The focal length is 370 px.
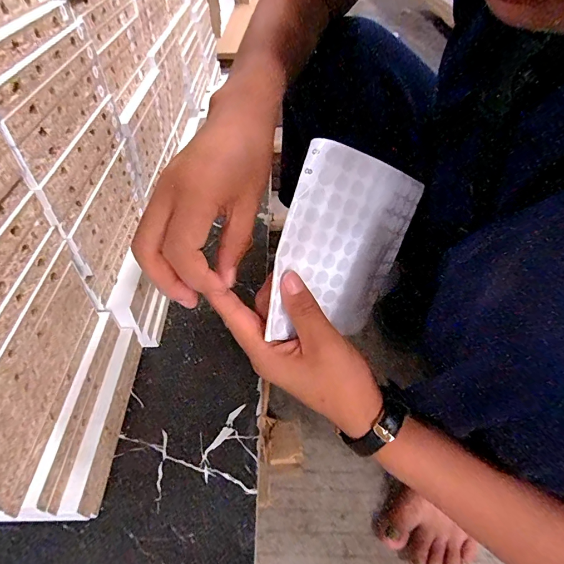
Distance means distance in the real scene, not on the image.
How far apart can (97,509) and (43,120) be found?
0.303 metres

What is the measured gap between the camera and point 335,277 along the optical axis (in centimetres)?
24.7

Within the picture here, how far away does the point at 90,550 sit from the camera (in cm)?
29.1

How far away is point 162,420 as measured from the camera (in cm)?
36.1

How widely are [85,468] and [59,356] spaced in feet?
0.294

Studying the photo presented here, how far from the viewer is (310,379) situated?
8.82 inches

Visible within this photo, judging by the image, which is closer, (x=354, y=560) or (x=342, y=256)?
(x=342, y=256)

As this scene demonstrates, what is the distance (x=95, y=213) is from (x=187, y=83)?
1.544 feet

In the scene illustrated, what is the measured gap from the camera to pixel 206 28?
825 mm

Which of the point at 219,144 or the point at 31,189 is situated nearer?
the point at 219,144

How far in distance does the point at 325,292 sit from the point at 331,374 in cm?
5.6

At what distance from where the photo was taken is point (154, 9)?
52.3cm

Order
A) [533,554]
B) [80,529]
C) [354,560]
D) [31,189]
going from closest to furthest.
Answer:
[533,554]
[31,189]
[80,529]
[354,560]

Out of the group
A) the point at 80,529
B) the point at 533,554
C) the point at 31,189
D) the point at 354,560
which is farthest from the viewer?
the point at 354,560

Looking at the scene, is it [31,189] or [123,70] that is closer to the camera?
[31,189]

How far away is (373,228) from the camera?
0.807 ft

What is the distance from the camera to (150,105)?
0.464 m

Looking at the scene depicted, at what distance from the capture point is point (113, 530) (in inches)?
11.83

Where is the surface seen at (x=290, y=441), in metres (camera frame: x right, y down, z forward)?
(0.008, 0.161, 0.373)

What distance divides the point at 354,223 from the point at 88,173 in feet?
0.763

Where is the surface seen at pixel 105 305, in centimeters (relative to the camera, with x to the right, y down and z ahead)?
(-16.9, 2.3, 35.7)

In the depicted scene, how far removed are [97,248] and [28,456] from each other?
0.549 feet

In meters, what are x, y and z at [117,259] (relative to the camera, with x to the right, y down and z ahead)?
(-0.171, -0.023, 0.384)
